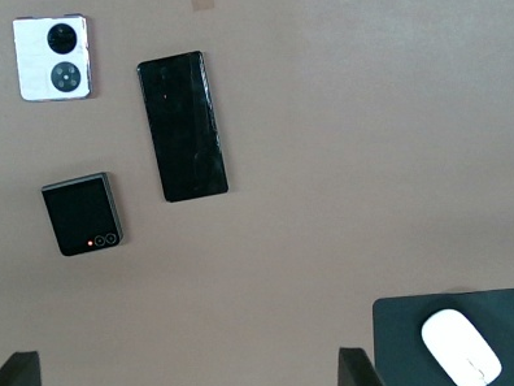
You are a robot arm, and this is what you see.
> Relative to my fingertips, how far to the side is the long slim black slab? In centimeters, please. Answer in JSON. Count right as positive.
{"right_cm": -3.5}
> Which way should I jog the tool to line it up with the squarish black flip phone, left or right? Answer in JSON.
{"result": "left"}
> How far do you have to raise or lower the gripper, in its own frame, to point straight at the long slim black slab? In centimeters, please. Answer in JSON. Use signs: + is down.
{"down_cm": -7.6}
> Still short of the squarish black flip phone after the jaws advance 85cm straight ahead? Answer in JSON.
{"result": false}
